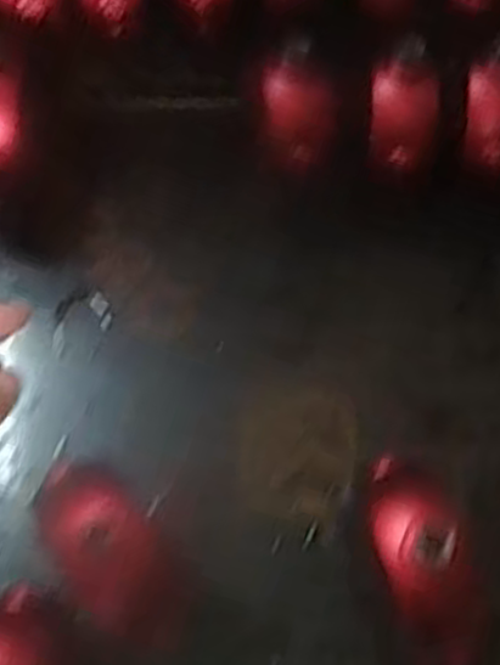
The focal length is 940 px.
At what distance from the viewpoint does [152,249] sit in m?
0.808

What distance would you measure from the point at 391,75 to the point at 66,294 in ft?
1.050

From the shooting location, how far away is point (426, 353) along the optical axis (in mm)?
764

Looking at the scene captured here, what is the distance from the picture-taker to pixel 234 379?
2.449 ft

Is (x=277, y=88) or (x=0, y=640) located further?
(x=277, y=88)

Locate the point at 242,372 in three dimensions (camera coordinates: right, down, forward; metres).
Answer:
(-0.005, 0.031, 0.748)

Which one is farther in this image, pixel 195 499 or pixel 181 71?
pixel 181 71

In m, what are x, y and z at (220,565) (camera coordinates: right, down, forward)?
(-0.021, 0.167, 0.685)

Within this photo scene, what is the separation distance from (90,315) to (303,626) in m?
0.301

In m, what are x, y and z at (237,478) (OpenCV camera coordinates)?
(-0.009, 0.109, 0.713)

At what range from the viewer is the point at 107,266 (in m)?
0.805

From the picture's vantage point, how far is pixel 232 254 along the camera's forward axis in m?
0.788

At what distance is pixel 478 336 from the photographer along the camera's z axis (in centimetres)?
77.7

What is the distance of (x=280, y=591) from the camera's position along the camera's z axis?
0.680 meters

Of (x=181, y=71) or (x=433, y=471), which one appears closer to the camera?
(x=433, y=471)

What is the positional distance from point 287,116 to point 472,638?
0.409 m

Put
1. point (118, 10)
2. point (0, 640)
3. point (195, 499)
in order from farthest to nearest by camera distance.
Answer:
point (118, 10), point (195, 499), point (0, 640)

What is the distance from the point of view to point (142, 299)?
0.788 m

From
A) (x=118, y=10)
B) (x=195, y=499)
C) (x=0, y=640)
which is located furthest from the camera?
(x=118, y=10)

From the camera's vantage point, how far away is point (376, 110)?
0.718 meters

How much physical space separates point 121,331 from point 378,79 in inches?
11.35

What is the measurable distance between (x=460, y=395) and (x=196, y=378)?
0.213m

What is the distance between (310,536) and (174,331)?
0.198 meters
